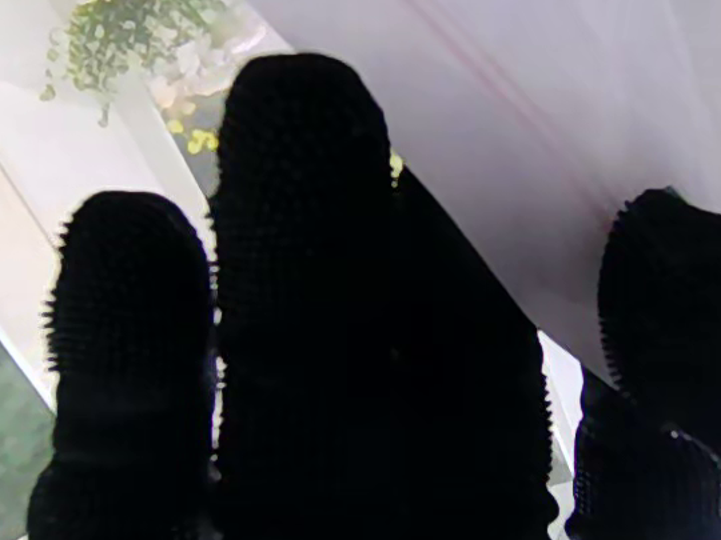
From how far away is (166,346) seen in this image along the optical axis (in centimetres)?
9.4

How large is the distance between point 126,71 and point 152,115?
0.090 ft

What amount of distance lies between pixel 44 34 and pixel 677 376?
1.349 ft

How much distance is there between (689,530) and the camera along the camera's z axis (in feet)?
0.353

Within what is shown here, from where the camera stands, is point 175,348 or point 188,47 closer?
point 175,348

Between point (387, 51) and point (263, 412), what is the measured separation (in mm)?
57

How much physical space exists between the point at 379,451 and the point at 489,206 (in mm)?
43

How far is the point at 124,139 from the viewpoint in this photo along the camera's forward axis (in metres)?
0.432

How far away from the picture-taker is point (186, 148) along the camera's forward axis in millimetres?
451

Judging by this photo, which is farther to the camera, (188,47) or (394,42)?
(188,47)

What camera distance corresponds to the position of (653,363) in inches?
3.03

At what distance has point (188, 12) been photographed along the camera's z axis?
0.446 meters

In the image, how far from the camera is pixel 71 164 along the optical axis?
1.373 feet

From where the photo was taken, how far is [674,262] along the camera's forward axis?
0.250 ft

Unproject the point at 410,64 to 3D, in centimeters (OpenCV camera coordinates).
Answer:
(0.8, -3.0, 10.9)

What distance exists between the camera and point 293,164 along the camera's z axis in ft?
0.271

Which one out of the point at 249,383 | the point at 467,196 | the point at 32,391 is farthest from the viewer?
the point at 32,391

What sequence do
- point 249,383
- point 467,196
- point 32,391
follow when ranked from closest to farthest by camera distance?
1. point 249,383
2. point 467,196
3. point 32,391

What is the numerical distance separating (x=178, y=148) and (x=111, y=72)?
0.055 m

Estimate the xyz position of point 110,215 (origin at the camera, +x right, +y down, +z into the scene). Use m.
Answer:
(-0.031, -0.007, 0.094)

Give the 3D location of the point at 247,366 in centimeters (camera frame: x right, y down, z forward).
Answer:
(-1.3, 1.1, 8.5)

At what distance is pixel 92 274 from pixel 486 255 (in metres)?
0.054
